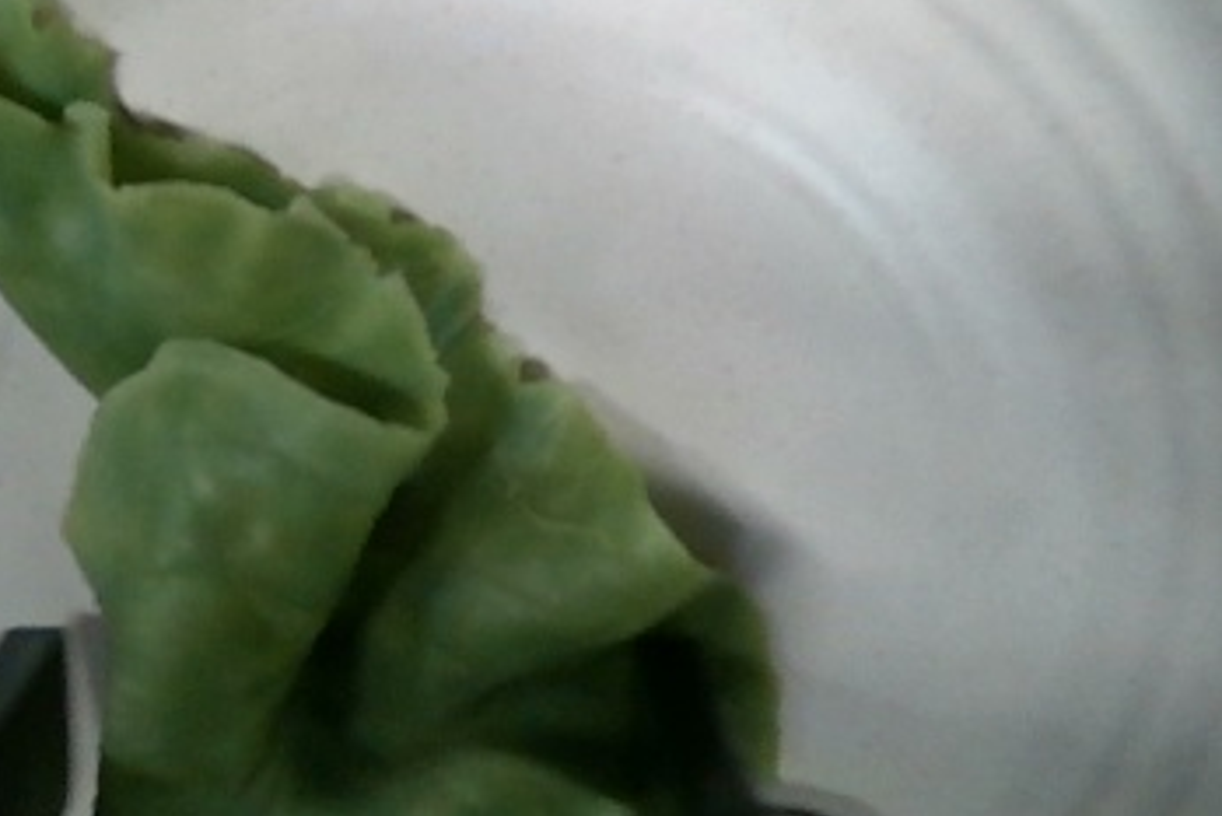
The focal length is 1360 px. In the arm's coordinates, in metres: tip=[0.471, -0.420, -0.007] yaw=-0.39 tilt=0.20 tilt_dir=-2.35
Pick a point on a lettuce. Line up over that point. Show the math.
Lettuce: at (323, 660)
Going straight down, the gripper lands at: (349, 735)
Error right in the picture ≈ 0.002 m
Error up in the picture ≈ 0.027 m
Picture right, in the arm's axes = (cos(yaw), sin(yaw)) = (cos(-0.39), sin(-0.39)) = (0.925, -0.380)
Picture up, in the arm's axes = (-sin(yaw), cos(yaw)) = (0.380, 0.925)
Move = error right × picture right + error up × picture up = 0.002 × (0.925, -0.380) + 0.027 × (0.380, 0.925) = (0.012, 0.024) m
Goal = tip + move = (0.471, -0.420) + (0.012, 0.024) = (0.483, -0.396) m
Distance to move = √(0.012² + 0.024²) = 0.027 m
Lined up before moving (within 0.02 m)? 0.027 ≥ 0.02, so no
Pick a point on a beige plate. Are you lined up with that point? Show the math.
Beige plate: at (985, 169)
Going straight down, the gripper lands at: (349, 735)
Error right in the picture ≈ 0.065 m
Error up in the picture ≈ 0.074 m
Picture right, in the arm's axes = (cos(yaw), sin(yaw)) = (cos(-0.39), sin(-0.39)) = (0.925, -0.380)
Picture up, in the arm's axes = (-sin(yaw), cos(yaw)) = (0.380, 0.925)
Move = error right × picture right + error up × picture up = 0.065 × (0.925, -0.380) + 0.074 × (0.380, 0.925) = (0.088, 0.044) m
Goal = tip + move = (0.471, -0.420) + (0.088, 0.044) = (0.559, -0.376) m
Distance to move = √(0.088² + 0.044²) = 0.098 m
Lined up (within 0.02 m)? 0.098 ≥ 0.02, so no
